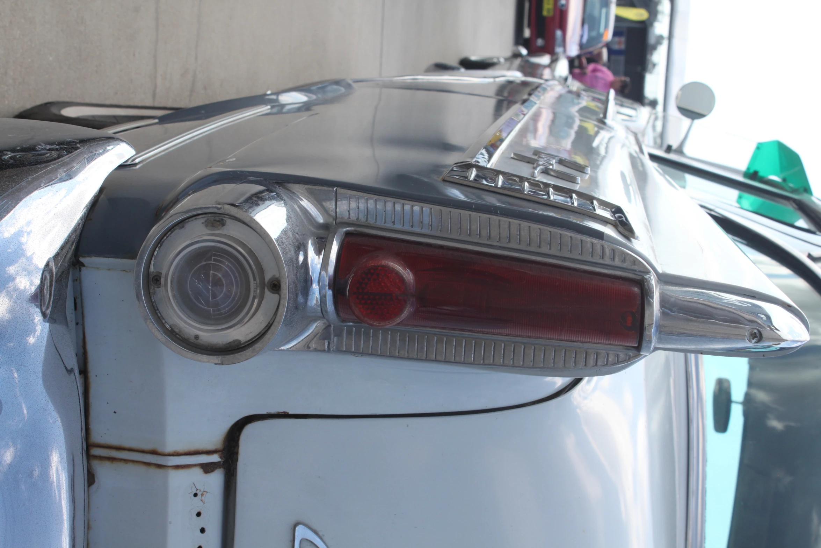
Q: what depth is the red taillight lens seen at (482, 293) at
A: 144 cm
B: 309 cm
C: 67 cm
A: C
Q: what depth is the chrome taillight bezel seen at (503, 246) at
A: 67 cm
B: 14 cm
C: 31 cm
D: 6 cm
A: A
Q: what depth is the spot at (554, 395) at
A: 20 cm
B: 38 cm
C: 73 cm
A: C
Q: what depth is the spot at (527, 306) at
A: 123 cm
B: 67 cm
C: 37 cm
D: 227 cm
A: B
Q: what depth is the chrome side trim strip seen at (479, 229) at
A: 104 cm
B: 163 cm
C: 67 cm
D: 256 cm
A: C
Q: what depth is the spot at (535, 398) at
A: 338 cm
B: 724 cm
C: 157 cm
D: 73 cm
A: D
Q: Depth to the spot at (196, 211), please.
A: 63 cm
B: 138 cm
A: A
